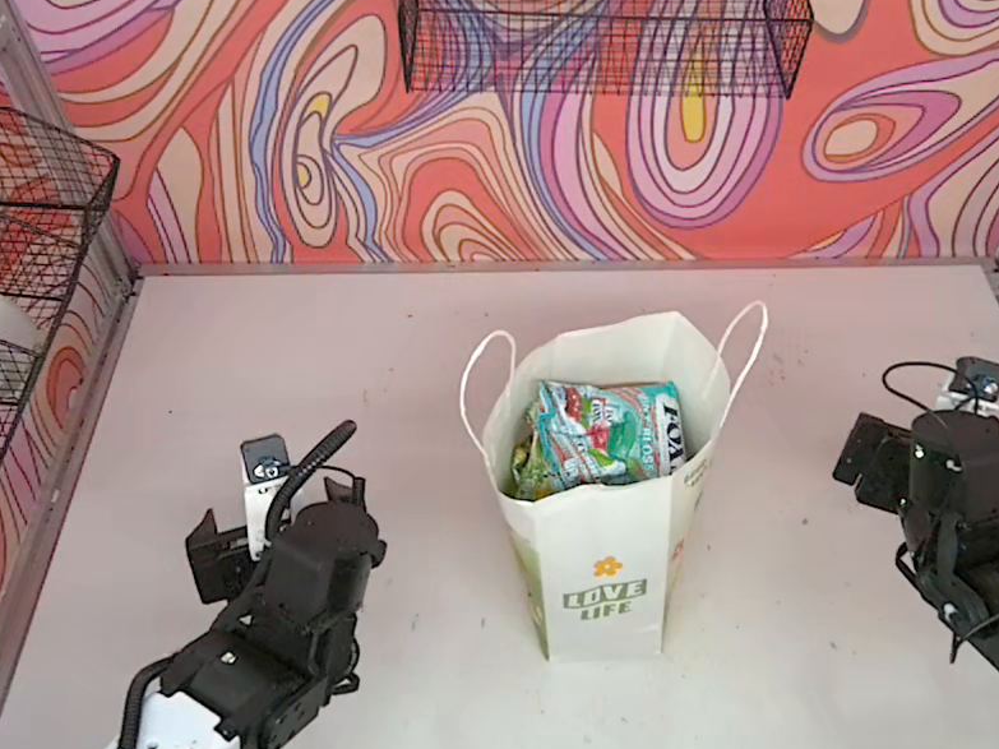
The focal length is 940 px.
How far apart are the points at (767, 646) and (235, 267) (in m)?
0.839
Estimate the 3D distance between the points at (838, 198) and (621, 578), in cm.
66.0
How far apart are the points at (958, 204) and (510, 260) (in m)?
0.594
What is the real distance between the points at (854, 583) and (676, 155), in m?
0.542
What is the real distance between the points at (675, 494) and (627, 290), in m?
0.568
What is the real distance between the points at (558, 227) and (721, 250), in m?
0.226
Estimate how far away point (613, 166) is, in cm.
117.5
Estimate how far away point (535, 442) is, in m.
0.831
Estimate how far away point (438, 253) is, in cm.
126.8
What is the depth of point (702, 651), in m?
0.908
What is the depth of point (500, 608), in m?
0.929
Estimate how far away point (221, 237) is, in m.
1.236
